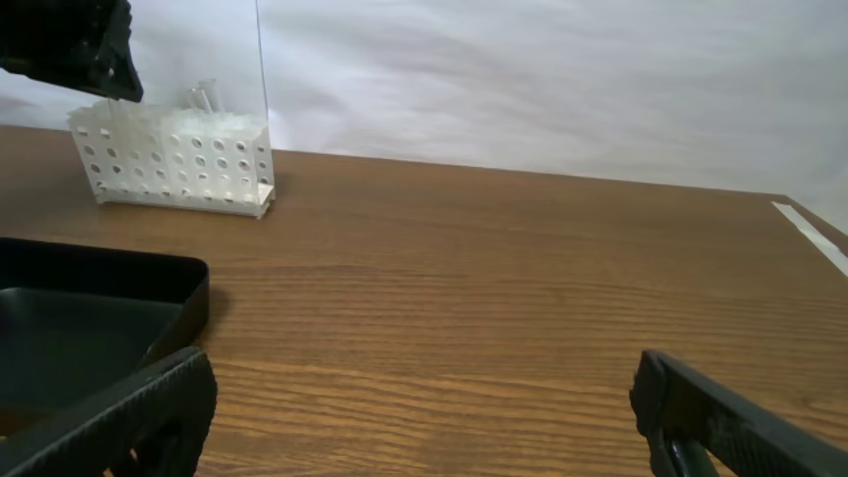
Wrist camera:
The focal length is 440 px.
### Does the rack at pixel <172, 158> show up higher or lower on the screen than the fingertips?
In the frame, the rack at pixel <172, 158> appears higher than the fingertips.

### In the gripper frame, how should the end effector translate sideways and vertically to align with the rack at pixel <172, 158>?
You'd move 25.5 cm left and 5.6 cm down.

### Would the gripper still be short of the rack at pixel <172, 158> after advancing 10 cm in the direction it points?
Yes.

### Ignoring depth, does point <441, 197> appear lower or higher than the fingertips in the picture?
Point <441, 197> is higher in the picture.

